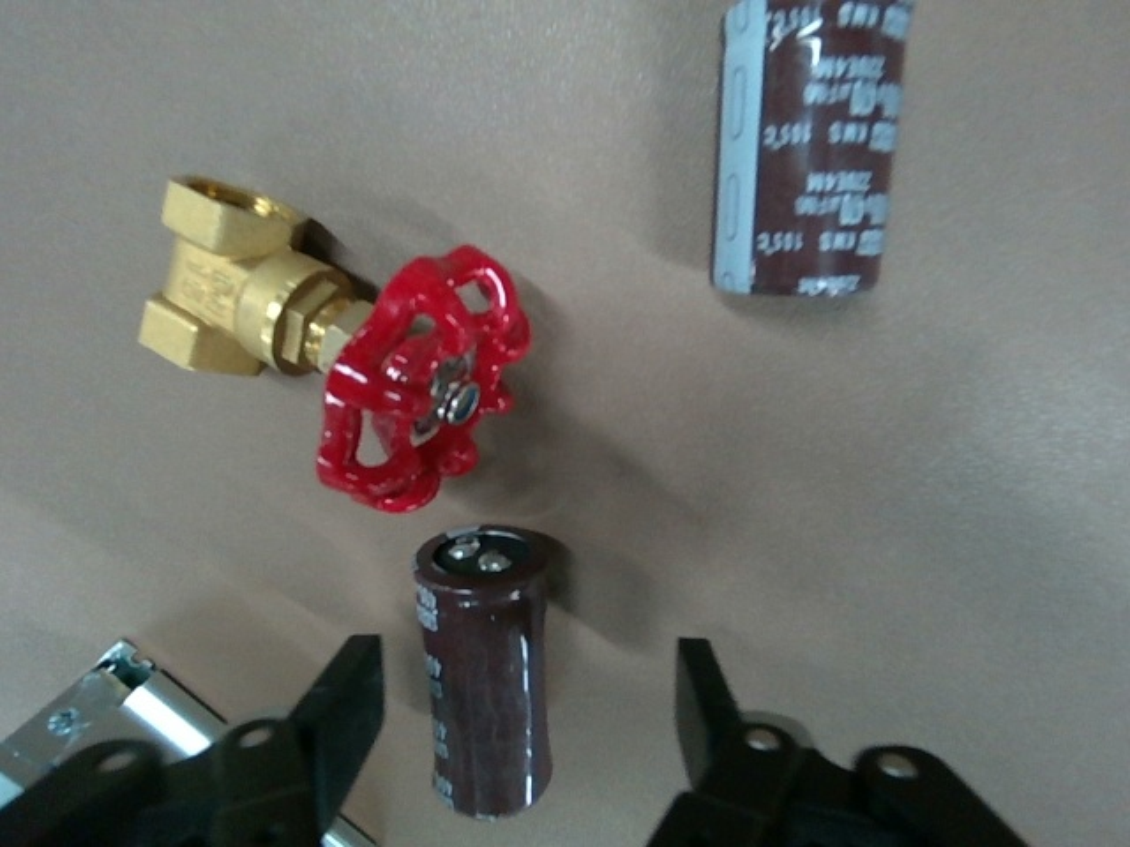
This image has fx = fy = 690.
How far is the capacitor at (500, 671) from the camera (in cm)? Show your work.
Real size ~ 2.6 cm
Edges: (428, 673), (544, 671)
Apparent size = sqrt((544 - 428)**2 + (673 - 671)**2) = 116 px
Distance from the camera = focal length * real size / apparent size = 690 * 2.6 / 116 = 15.5 cm
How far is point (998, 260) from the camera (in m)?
0.14
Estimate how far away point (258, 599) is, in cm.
17.9
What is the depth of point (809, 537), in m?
0.16
